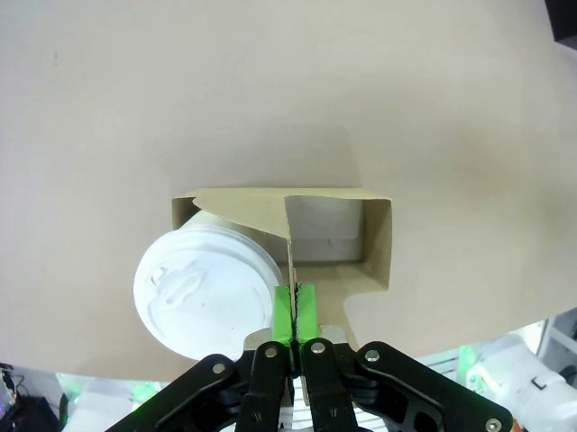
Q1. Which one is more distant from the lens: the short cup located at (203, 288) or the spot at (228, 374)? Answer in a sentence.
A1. Depth comparison of the short cup located at (203, 288) and the spot at (228, 374): the farther is the short cup located at (203, 288).

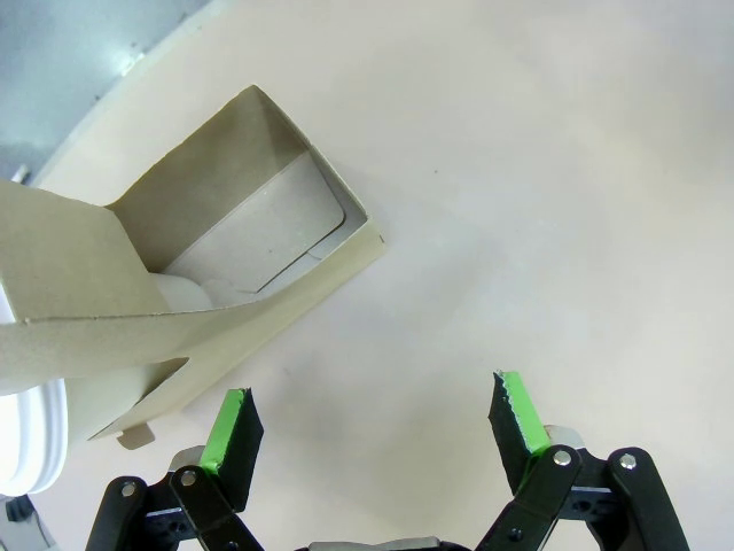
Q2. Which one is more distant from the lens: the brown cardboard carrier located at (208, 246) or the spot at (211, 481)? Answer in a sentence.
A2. Depth comparison of the brown cardboard carrier located at (208, 246) and the spot at (211, 481): the farther is the brown cardboard carrier located at (208, 246).

